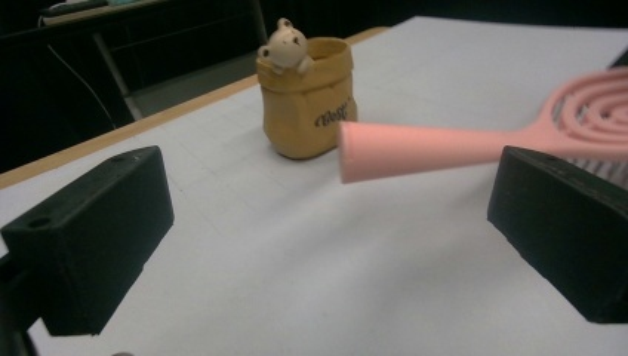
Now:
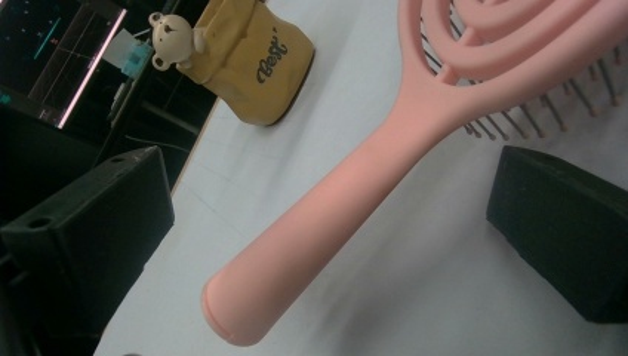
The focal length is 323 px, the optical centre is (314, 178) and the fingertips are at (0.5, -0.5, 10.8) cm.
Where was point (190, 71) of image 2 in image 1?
[274, 76]
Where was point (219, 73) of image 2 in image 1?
[295, 95]
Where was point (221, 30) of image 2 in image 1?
[322, 71]
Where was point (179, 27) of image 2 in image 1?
[303, 45]
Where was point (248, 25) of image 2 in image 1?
[338, 82]
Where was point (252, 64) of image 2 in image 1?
[321, 109]
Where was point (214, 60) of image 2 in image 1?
[301, 84]
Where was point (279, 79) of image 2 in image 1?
[327, 133]
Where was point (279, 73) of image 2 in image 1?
[331, 129]
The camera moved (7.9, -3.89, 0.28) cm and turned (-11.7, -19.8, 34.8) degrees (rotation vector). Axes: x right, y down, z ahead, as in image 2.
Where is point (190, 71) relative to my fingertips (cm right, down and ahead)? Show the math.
In image 1: (274, 76)
Lens distortion: small
With the camera's turn undone = (274, 76) rotated by (11.7, 19.8, -34.8) degrees = (306, 15)
Shift in x = 306 - 190 = 116 px
Pixels from centre = 306 - 314 = -8 px
Depth = (focal length * move right - pixels from centre * move ahead) / shift = (323 * 7.9 - (-8) * 0.28) / 116 = (2551.7 - (-2.24)) / 116 = 2553.94 / 116 = 22.0 cm
Right of the camera = (x - centre x) * depth / focal length = (190 - 314) * 22.0 / 323 = -8.4 cm
Down from the camera = (y - centre y) * depth / focal length = (71 - 178) * 22.0 / 323 = -7.3 cm
From the fingertips = (right, down, depth) - fingertips = (-8.4, -7.3, 22.0) - (0.5, -0.5, 10.8) = (-8.9, -6.8, 11.2) cm
Is that point where the fingertips would close? no
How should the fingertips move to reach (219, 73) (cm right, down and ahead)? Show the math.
In image 1: (295, 95)
Lens distortion: small
With the camera's turn undone = (295, 95) rotated by (11.7, 19.8, -34.8) degrees = (335, 16)
Shift in x = 335 - 219 = 116 px
Pixels from centre = 335 - 314 = 21 px
Depth = (focal length * move right - pixels from centre * move ahead) / shift = (323 * 7.9 - 21 * 0.28) / 116 = (2551.7 - 5.88) / 116 = 2545.82 / 116 = 21.9 cm
Right of the camera = (x - centre x) * depth / focal length = (219 - 314) * 21.9 / 323 = -6.4 cm
Down from the camera = (y - centre y) * depth / focal length = (73 - 178) * 21.9 / 323 = -7.1 cm
From the fingertips = (right, down, depth) - fingertips = (-6.4, -7.1, 21.9) - (0.5, -0.5, 10.8) = (-6.9, -6.6, 11.1) cm
Is that point where the fingertips would close? no
